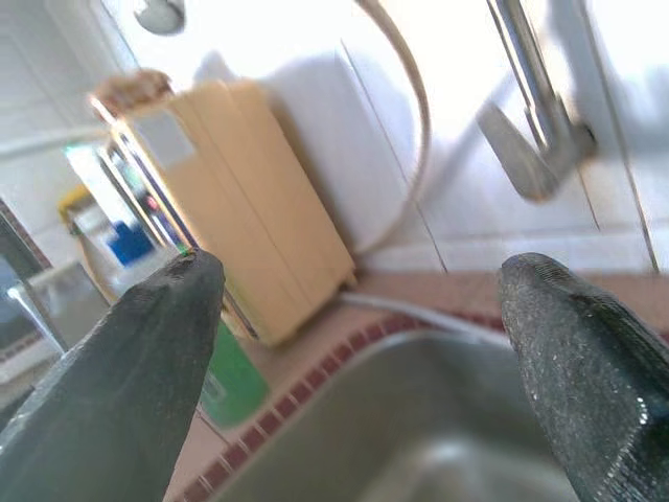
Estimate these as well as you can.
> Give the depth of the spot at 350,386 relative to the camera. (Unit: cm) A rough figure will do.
41 centimetres
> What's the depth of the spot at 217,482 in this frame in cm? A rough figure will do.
34 centimetres
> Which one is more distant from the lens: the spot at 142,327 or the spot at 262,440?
The spot at 262,440
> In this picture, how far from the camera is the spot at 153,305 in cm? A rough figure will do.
7 centimetres
